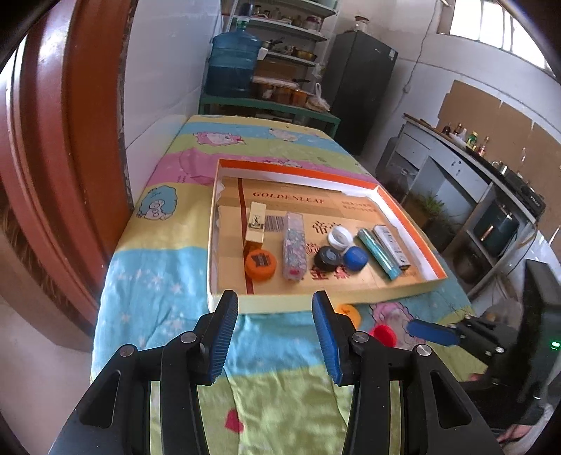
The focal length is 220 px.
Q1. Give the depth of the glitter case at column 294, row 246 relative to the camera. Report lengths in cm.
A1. 21.3

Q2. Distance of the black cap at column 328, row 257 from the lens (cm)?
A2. 22.7

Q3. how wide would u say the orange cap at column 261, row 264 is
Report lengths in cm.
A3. 3.0

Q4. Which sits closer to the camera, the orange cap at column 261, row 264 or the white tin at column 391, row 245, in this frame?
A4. orange cap

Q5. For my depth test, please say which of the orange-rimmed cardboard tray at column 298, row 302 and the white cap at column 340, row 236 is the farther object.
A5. white cap

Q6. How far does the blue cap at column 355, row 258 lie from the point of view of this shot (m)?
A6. 0.236

